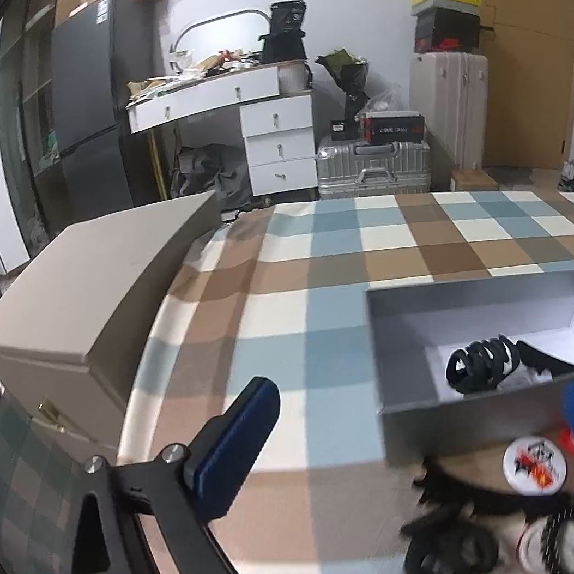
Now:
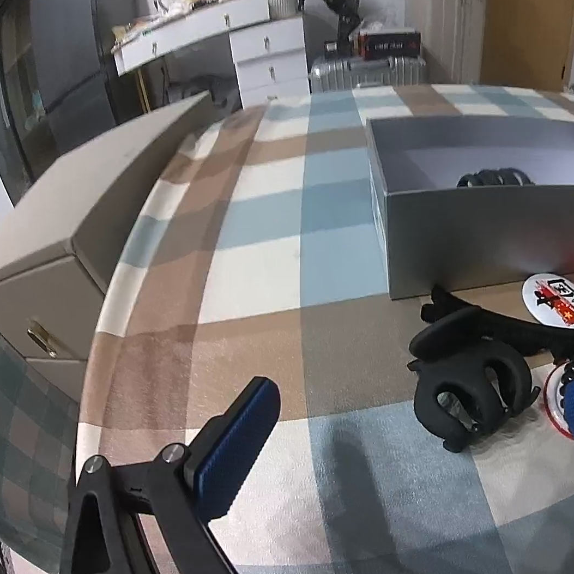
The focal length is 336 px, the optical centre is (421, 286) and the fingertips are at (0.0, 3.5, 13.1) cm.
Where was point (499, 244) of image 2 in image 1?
[485, 423]
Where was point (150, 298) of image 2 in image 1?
[166, 435]
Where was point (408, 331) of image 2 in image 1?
[401, 498]
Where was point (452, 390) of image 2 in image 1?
[435, 555]
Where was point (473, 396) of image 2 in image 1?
[450, 566]
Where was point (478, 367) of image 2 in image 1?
[455, 545]
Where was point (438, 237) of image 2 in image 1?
[429, 424]
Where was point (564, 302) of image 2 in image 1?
[541, 467]
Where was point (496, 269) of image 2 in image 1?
[482, 440]
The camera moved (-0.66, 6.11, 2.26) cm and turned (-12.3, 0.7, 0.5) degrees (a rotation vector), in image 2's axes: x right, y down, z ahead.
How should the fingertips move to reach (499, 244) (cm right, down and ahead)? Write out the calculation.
In image 1: (485, 423)
Lens distortion: too large to triangulate
Depth: about 16.4 cm
Right of the camera = (x - centre x) * depth / focal length = (499 - 421) * 16.4 / 336 = 3.8 cm
Down from the camera = (y - centre y) * depth / focal length = (244 - 286) * 16.4 / 336 = -2.0 cm
From the fingertips = (right, down, depth) - fingertips = (3.8, -2.0, 16.4) - (0.0, 3.5, 13.1) = (3.8, -5.5, 3.3) cm
Between the fingers? no
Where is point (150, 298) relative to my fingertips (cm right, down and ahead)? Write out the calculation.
In image 1: (166, 435)
Lens distortion: too large to triangulate
Depth: about 16.8 cm
Right of the camera: about -17.9 cm
Down from the camera: about 0.8 cm
From the fingertips = (right, down, depth) - fingertips = (-17.9, 0.8, 16.8) - (0.0, 3.5, 13.1) = (-17.9, -2.7, 3.7) cm
Between the fingers? no
